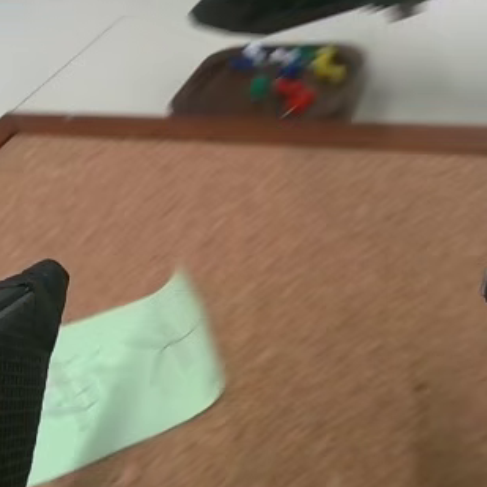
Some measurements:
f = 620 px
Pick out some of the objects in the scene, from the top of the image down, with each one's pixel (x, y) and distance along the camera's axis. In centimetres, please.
- colorful push pin: [254, 52], 33.4 cm
- colorful push pin: [281, 55], 32.5 cm
- colorful push pin: [325, 66], 30.7 cm
- colorful push pin: [293, 70], 31.0 cm
- brown tray: [215, 87], 30.8 cm
- colorful push pin: [259, 87], 29.9 cm
- colorful push pin: [286, 87], 29.5 cm
- colorful push pin: [301, 101], 28.3 cm
- green sticky note: [122, 377], 17.0 cm

